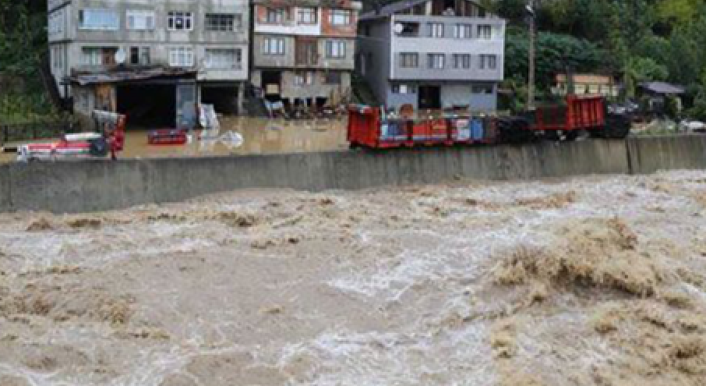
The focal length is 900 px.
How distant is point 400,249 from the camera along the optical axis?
23589 mm

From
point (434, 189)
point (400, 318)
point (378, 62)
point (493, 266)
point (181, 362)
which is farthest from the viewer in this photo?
point (378, 62)

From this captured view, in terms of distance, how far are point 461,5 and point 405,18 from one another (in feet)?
13.6

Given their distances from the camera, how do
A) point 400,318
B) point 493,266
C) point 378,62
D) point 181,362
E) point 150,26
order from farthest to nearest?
point 378,62 → point 150,26 → point 493,266 → point 400,318 → point 181,362

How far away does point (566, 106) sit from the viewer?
3620 cm

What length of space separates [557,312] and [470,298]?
192 cm

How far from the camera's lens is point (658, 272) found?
2111 cm

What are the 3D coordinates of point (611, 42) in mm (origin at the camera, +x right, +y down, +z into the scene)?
(17261, -10051, 60520)

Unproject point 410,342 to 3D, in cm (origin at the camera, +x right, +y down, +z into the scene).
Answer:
(108, 283, 1706)

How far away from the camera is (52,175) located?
27.5 m

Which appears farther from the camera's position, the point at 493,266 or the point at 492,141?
the point at 492,141

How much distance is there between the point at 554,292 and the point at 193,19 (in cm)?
3320

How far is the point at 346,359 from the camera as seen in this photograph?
52.7 ft

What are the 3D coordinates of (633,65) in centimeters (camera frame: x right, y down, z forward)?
(1779, -807, 5753)

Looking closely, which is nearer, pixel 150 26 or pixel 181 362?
pixel 181 362

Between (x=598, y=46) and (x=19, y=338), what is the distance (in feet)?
168

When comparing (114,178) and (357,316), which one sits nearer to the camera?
(357,316)

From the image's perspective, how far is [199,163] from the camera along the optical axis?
2928 cm

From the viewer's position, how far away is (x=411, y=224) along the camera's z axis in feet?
87.2

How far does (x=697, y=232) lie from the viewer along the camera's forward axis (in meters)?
26.5

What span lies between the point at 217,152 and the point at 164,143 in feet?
10.4

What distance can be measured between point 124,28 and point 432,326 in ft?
109

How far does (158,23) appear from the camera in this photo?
47039 mm
